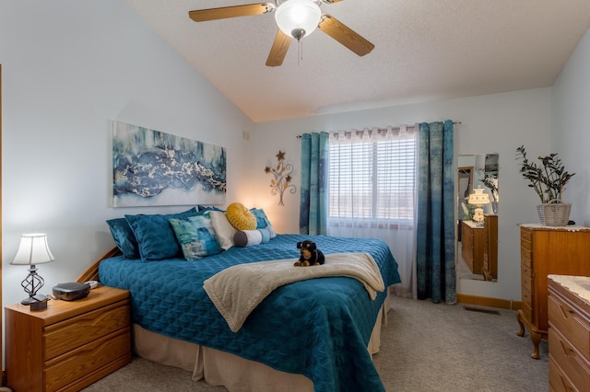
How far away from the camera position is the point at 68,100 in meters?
2.33

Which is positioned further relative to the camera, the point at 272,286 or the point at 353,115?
the point at 353,115

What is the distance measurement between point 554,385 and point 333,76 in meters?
3.18

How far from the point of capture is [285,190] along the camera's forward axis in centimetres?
453

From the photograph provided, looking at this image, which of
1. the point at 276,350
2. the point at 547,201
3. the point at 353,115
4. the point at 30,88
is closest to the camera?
the point at 276,350

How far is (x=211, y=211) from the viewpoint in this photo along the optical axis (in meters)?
3.05

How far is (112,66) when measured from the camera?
2.63 m

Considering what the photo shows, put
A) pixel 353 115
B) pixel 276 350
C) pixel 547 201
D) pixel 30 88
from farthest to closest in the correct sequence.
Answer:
1. pixel 353 115
2. pixel 547 201
3. pixel 30 88
4. pixel 276 350

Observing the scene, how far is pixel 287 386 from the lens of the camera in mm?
1662

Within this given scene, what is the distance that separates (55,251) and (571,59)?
15.5ft

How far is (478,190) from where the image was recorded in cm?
345

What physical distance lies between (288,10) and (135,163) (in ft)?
6.82

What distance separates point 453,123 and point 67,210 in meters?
4.07

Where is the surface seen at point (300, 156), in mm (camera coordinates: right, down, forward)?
(91, -596, 4395)

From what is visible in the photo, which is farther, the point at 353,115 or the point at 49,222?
the point at 353,115

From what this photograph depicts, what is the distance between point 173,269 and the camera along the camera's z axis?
2.10 metres

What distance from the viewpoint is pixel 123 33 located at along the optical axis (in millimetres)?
2746

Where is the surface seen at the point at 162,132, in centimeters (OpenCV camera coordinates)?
(-143, -69, 313)

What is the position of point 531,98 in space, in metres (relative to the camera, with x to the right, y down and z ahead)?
(2.67, -1.10, 3.27)

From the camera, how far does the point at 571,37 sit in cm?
246

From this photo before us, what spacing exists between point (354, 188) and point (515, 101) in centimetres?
209

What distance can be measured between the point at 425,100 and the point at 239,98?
8.18 feet

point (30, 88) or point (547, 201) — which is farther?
point (547, 201)
